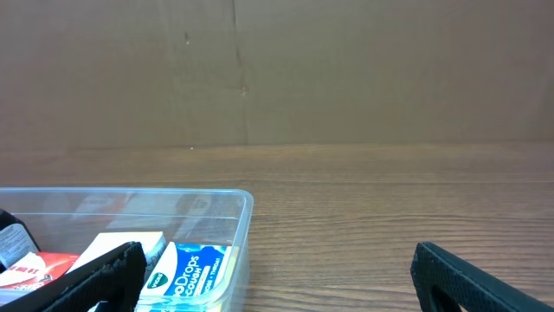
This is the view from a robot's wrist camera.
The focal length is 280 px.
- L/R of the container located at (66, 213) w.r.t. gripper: Left.
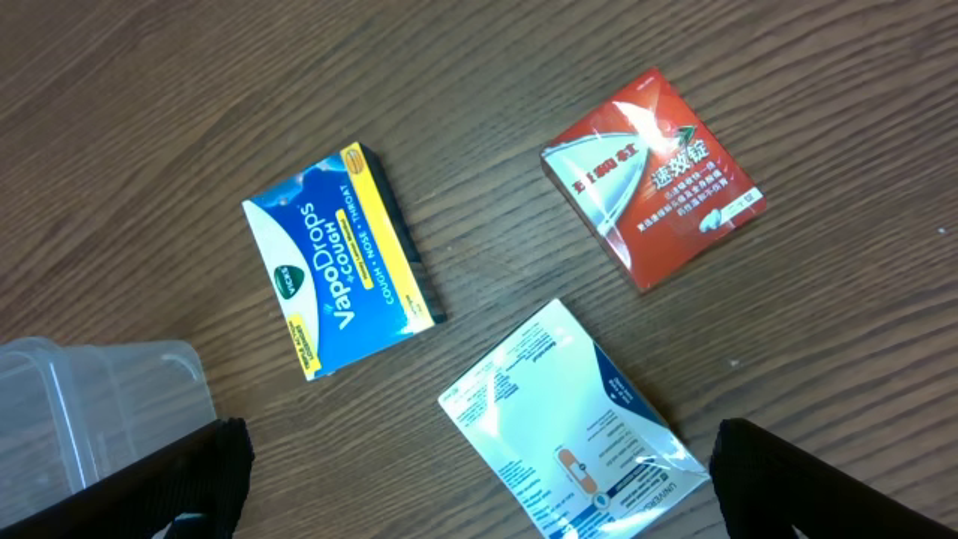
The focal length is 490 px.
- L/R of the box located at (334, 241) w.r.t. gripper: Left.
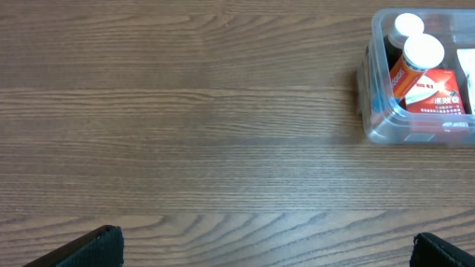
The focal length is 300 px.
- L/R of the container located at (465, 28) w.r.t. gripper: Right.
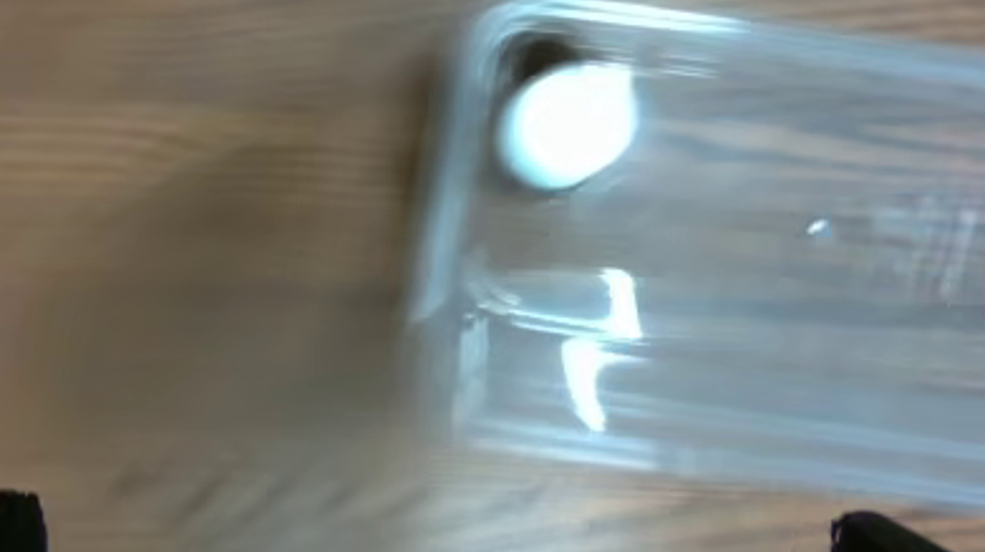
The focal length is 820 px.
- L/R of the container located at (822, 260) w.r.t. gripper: Right.
